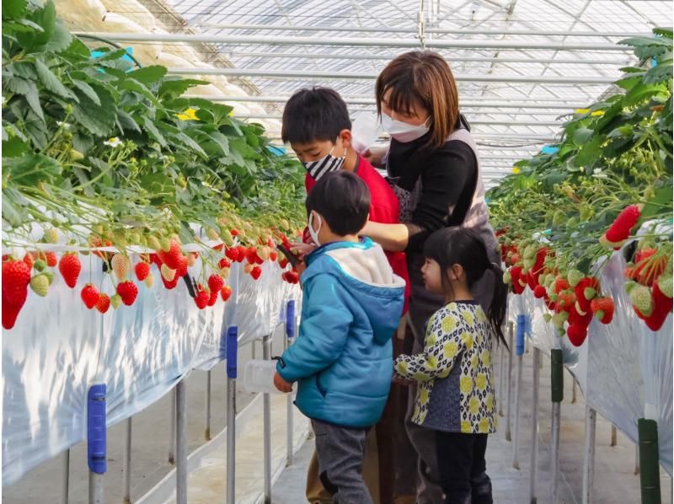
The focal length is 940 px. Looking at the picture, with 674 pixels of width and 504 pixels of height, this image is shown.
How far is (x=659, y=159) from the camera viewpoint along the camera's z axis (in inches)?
86.4

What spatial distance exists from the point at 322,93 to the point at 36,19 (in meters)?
0.83

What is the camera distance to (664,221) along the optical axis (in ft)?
4.90

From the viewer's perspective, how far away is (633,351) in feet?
7.07

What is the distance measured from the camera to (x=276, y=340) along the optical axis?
442 inches

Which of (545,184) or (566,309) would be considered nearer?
(566,309)

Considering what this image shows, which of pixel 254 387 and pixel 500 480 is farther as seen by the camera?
pixel 500 480

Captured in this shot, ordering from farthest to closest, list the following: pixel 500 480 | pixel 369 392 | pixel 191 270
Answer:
pixel 500 480 → pixel 191 270 → pixel 369 392

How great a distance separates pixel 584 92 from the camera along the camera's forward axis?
18547 millimetres

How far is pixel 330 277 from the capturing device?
2.43 m

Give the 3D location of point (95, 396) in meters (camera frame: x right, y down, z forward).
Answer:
(-0.54, 0.33, 2.12)

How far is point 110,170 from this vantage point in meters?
2.56

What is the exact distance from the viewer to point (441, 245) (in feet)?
8.93

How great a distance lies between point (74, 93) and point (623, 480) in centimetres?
361

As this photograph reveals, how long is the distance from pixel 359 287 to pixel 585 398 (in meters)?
0.95

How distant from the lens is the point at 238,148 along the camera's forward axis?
379 centimetres

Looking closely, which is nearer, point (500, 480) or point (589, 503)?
point (589, 503)

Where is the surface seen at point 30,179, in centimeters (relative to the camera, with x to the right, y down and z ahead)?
(-54, -13, 165)

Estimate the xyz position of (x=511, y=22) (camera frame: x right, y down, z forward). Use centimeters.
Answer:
(312, -410, 1677)

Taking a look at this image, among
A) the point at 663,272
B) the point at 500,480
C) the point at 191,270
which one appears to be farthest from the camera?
the point at 500,480

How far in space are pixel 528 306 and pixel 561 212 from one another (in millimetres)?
2248

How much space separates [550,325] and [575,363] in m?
0.48

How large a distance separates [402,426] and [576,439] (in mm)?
3250
